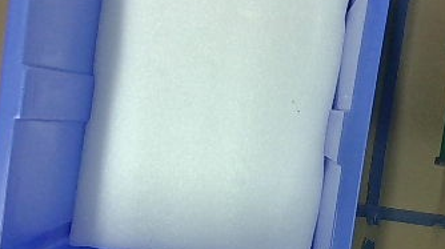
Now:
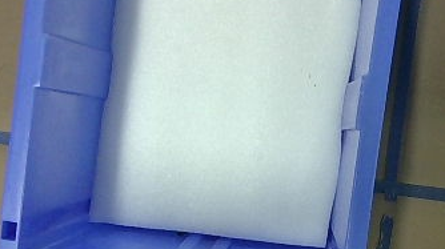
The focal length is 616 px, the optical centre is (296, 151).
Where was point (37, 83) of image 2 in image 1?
[18, 114]
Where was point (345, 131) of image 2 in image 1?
[328, 159]
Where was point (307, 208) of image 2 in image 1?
[289, 233]
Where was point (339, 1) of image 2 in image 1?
[323, 28]
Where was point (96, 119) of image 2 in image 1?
[77, 143]
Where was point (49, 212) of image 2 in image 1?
[29, 240]
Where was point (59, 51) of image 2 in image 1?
[39, 80]
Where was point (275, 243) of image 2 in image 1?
out of view
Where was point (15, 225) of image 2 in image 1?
out of view
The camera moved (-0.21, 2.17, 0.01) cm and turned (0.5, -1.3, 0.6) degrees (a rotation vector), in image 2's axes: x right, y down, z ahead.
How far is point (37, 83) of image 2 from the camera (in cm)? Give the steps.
In image 1: (18, 114)
Lens distortion: small
With the camera's turn undone = (18, 114) rotated by (-0.5, 1.3, -0.6) degrees = (34, 123)
Parallax in y = 123 - 83 = 40 px
Pixels from centre = 123 - 151 = -28 px
Depth = (focal length * move down - pixels from centre * move ahead) / parallax = (616 * 2.17 - (-28) * 0.01) / 40 = (1336.72 - (-0.28)) / 40 = 1337 / 40 = 33.4 cm
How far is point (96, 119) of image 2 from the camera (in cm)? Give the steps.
In image 1: (77, 143)
Lens distortion: small
With the camera's turn undone = (77, 143) rotated by (-0.5, 1.3, -0.6) degrees = (93, 151)
Parallax in y = 151 - 119 = 32 px
Pixels from centre = 151 - 151 = 0 px
Depth = (focal length * move down - pixels from centre * move ahead) / parallax = (616 * 2.17 - 0 * 0.01) / 32 = (1336.72 - 0) / 32 = 1336.72 / 32 = 41.8 cm
